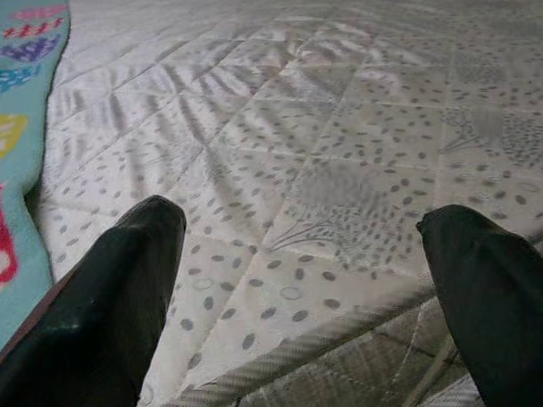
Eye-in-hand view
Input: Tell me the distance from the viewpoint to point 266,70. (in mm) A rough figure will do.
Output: 464 millimeters
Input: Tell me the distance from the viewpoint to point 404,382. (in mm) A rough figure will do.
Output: 195 millimeters
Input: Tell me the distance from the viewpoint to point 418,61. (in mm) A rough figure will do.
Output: 428 millimeters
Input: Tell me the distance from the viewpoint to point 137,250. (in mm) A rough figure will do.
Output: 71 millimeters
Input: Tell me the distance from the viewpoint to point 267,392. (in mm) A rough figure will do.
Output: 172 millimeters
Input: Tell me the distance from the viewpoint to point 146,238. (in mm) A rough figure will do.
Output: 75 millimeters
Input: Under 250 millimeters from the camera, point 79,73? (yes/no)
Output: no
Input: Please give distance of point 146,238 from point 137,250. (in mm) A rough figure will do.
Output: 5 millimeters
